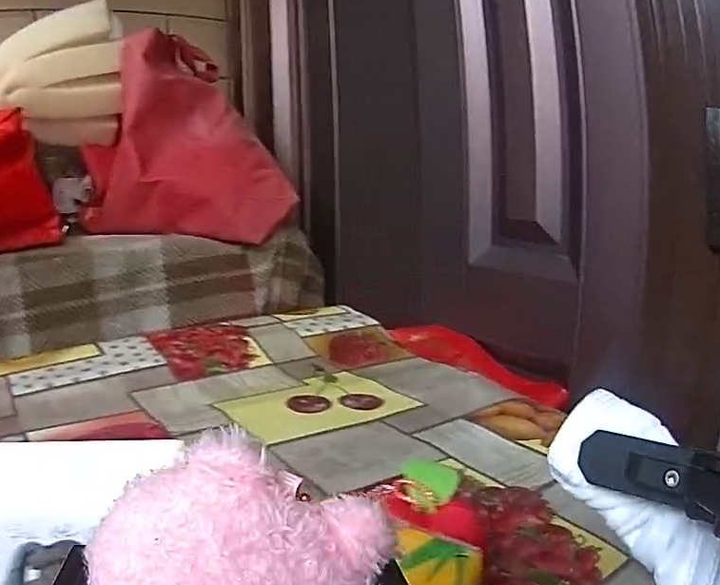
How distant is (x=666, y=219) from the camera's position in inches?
21.53

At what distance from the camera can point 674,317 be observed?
0.545 metres

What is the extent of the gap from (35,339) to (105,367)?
0.219m

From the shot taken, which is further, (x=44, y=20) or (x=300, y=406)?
(x=44, y=20)

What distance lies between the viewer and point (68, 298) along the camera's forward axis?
0.695 metres

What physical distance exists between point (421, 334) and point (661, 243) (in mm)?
474

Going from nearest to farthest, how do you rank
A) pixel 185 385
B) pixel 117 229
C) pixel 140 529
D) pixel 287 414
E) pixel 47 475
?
pixel 140 529, pixel 47 475, pixel 287 414, pixel 185 385, pixel 117 229

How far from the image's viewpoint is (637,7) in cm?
53.5

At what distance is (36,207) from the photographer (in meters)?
0.694

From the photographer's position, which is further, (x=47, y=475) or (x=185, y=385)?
(x=185, y=385)

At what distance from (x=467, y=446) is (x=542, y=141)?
54.7cm

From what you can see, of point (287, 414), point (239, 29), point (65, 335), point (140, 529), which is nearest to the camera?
point (140, 529)

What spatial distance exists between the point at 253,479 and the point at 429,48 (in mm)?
989

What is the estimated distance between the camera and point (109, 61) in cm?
74.9

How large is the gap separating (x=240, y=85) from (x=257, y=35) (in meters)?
0.105

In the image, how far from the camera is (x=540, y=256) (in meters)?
0.827

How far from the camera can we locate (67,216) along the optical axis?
847 millimetres

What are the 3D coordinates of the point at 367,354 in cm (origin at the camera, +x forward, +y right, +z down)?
(64.5, 0.8, 6.7)

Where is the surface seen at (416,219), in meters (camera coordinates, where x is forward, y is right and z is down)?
(1.014, 0.099, -0.128)

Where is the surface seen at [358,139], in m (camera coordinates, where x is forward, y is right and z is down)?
(0.920, 0.005, -0.245)

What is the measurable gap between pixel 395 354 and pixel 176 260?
0.325 meters

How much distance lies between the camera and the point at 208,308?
78.4 cm

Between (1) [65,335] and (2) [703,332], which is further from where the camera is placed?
(1) [65,335]
